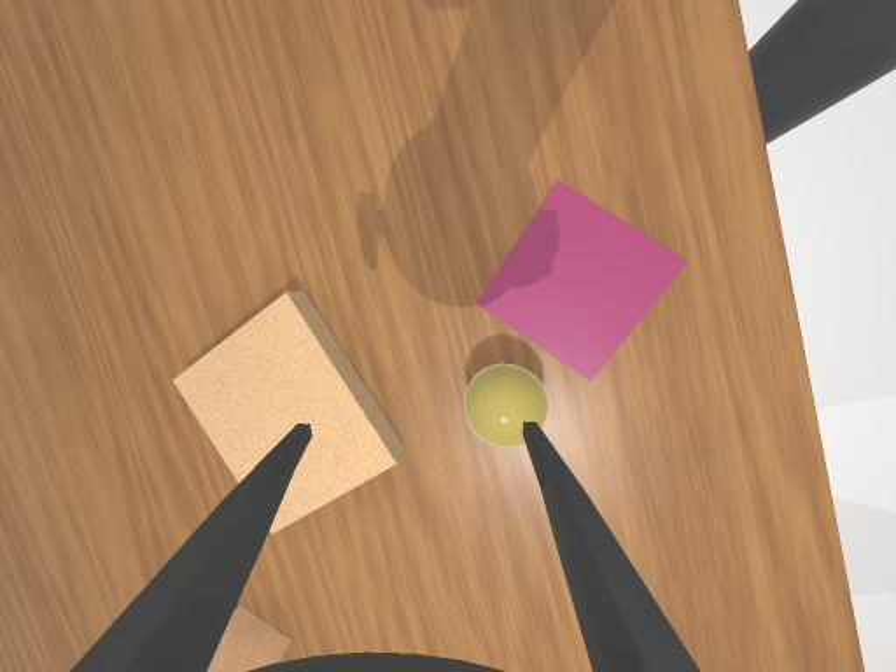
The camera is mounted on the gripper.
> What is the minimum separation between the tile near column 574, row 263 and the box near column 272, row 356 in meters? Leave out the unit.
0.113
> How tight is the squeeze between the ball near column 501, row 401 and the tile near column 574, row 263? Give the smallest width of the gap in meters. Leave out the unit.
0.021
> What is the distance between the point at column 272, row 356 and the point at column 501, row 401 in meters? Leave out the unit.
0.182
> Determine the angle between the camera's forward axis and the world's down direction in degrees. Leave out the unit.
14
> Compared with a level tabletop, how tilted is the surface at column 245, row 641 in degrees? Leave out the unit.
90
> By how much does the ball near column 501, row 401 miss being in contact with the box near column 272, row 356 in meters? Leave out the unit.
0.068
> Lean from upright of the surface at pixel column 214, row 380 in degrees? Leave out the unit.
90
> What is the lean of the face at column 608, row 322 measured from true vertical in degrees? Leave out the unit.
90
